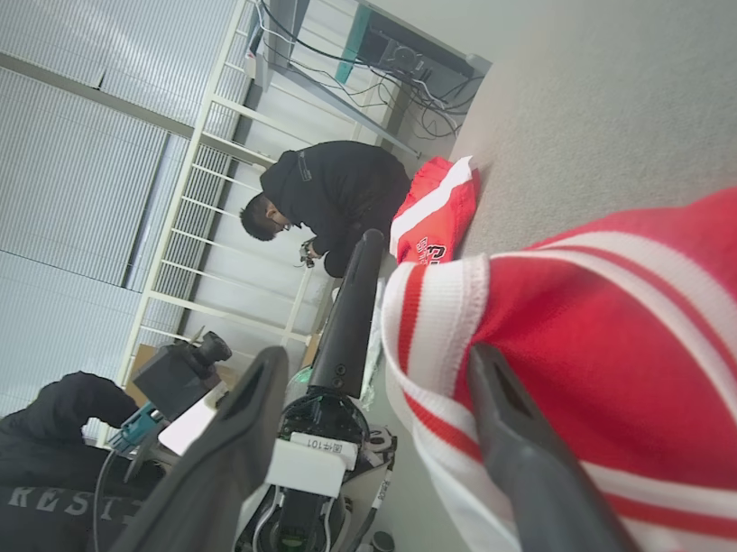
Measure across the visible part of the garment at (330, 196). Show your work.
Actual size: about 51.7 cm
Edges: (300, 225), (382, 149)
Size in pixels = sqrt((382 - 300)^2 + (225 - 149)^2) = 112 px
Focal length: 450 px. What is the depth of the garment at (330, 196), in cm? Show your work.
Depth = focal length * actual size / size in pixels = 450 * 51.7 / 112 = 207.7 cm
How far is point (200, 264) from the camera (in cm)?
275.1
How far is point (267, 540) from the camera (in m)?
0.213
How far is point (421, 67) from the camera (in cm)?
179.8
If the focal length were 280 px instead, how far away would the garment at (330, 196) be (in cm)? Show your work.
Depth = focal length * actual size / size in pixels = 280 * 51.7 / 112 = 129.2 cm
